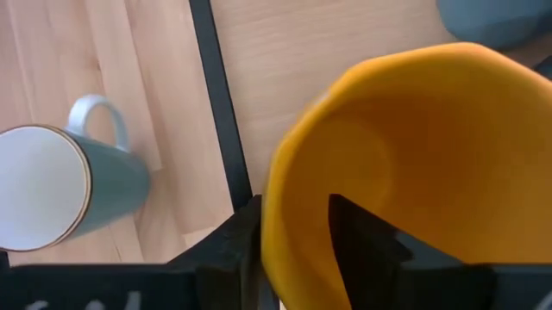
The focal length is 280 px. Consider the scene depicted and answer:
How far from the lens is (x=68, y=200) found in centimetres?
20.2

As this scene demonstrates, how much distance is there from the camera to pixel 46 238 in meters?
0.200

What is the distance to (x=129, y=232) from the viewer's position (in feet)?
1.031

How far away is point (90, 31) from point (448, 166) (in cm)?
39.4

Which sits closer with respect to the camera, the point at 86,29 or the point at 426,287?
the point at 426,287

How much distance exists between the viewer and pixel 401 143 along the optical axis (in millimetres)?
142

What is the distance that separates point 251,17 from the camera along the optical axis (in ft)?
0.588

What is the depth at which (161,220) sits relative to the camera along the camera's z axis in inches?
12.42

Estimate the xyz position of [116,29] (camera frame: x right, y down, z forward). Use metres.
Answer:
(-0.189, -0.152, 0.332)

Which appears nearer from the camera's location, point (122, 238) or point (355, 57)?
point (355, 57)

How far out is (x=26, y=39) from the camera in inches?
13.02

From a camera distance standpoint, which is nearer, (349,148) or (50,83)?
(349,148)

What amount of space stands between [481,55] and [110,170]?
252mm

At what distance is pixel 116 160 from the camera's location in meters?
0.250

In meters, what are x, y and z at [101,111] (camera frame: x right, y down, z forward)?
(-0.202, -0.052, 0.325)

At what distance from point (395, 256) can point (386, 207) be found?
0.098 metres

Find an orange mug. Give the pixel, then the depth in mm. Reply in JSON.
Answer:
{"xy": [405, 146], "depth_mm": 141}

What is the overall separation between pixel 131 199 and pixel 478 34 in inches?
12.29
